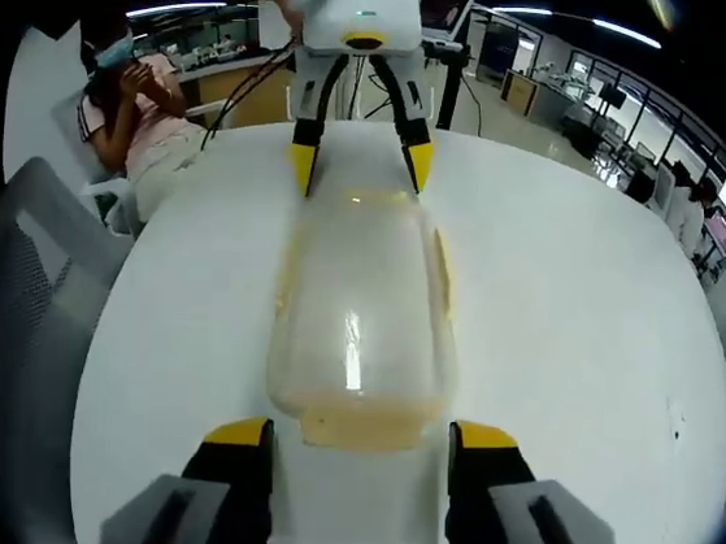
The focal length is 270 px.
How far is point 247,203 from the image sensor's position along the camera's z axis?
9.49 inches

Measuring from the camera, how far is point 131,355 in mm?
138

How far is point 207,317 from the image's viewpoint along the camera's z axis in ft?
0.538

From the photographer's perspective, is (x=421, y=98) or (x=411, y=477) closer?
(x=411, y=477)

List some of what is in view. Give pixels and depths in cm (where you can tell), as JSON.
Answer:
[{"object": "container", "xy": [364, 303], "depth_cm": 18.1}, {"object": "stand", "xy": [452, 88], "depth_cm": 53.5}, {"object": "grey chair", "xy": [31, 283]}]

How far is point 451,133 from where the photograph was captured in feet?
1.293

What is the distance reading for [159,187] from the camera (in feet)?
1.898

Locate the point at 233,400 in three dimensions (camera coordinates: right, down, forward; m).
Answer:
(-0.075, 0.073, 0.132)

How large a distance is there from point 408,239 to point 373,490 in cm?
18.2

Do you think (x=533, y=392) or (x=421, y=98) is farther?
(x=421, y=98)

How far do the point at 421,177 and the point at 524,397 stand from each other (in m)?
0.191

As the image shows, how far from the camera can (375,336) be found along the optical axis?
16.6 cm

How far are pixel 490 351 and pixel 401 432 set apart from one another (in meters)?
0.081

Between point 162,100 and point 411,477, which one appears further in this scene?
point 162,100

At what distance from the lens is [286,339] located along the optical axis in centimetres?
16.0

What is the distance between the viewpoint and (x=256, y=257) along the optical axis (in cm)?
19.9

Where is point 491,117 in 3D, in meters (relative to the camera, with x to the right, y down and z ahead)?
(1.670, -2.048, 2.872)

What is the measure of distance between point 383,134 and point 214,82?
1567 millimetres
